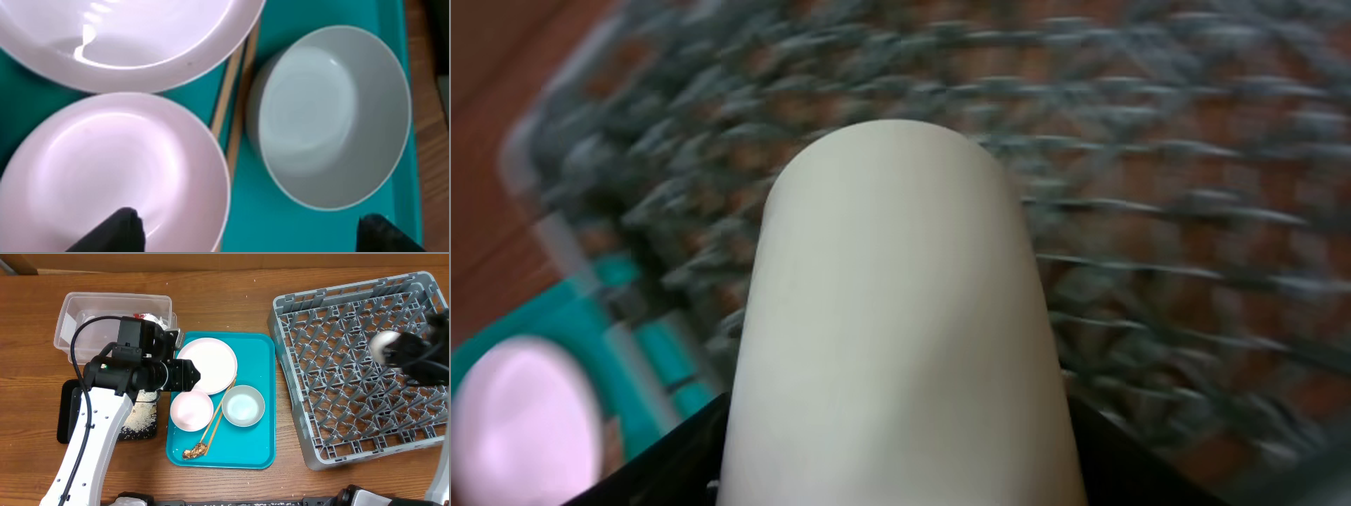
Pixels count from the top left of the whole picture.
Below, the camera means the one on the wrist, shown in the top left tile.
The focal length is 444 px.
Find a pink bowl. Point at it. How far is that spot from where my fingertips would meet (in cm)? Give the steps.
Where the fingertips would meet: pixel (247, 231), depth ≈ 9.5 cm
Pink bowl: pixel (109, 189), depth ≈ 26.6 cm
Forward = object depth - fingertip depth = 26.6 - 9.5 = 17.1 cm
Right of the fingertips ≈ -8.5 cm
Down from the fingertips ≈ 3.6 cm
Straight-line distance = √(forward² + right² + down²) = √(17.1² + (-8.5)² + 3.6²) = 19.4 cm
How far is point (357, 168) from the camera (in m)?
0.321
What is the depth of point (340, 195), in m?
0.300
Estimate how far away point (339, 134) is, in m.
0.339
